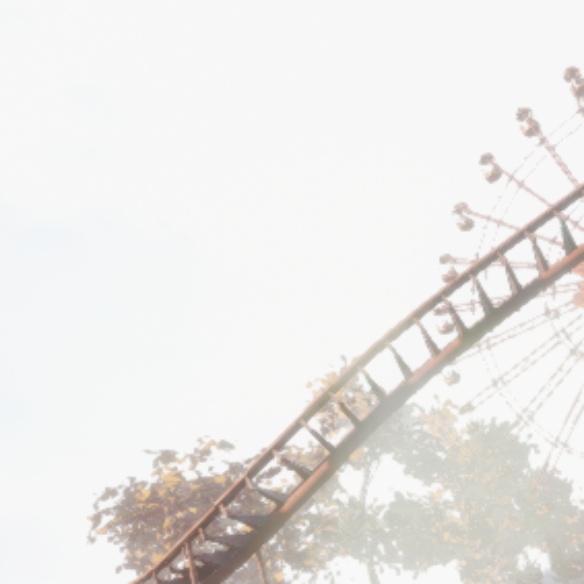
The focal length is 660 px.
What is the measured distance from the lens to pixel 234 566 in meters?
16.6

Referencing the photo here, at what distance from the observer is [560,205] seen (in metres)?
16.4

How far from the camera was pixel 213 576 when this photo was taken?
17197 millimetres

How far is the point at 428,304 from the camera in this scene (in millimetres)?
16269

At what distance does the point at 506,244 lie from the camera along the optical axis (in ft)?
53.7

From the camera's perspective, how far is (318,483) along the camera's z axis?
1581 cm

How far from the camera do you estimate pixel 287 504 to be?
1594cm
